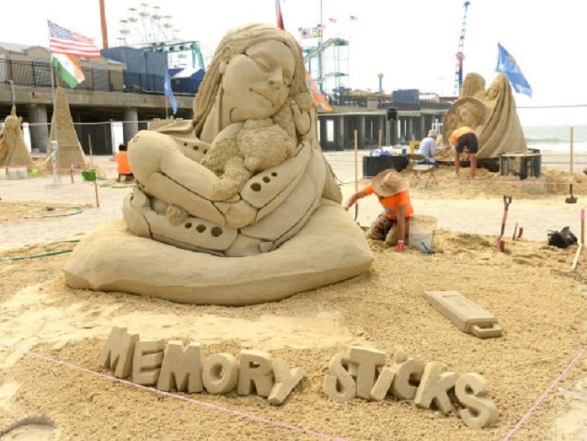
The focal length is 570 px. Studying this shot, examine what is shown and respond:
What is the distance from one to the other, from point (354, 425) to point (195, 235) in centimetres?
214

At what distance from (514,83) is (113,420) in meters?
13.8

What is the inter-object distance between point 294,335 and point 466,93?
1150 cm

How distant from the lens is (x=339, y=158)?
76.6 ft

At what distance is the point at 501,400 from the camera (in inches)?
111

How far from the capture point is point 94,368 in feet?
10.4

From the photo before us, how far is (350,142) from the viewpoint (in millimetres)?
36010

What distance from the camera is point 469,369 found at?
123 inches

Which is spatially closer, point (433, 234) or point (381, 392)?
point (381, 392)

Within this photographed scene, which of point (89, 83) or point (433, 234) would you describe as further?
point (89, 83)

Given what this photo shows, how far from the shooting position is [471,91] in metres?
13.5

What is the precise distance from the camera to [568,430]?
102 inches

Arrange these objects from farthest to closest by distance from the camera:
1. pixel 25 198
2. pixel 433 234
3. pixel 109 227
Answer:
1. pixel 25 198
2. pixel 433 234
3. pixel 109 227

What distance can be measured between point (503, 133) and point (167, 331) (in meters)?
10.2

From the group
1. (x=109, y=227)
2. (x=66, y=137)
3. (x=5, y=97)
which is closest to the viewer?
(x=109, y=227)

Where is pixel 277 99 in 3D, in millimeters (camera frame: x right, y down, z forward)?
(-125, -944, 4479)

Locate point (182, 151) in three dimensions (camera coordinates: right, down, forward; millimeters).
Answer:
(-892, -555, 4600)

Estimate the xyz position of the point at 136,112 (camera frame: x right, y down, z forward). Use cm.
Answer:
(-764, -523, 2784)

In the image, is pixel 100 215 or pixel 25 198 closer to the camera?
pixel 100 215

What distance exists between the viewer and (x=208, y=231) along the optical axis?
4.30m

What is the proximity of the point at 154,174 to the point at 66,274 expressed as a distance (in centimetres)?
109

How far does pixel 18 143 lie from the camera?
1751 cm

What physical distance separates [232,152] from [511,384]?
2.59m
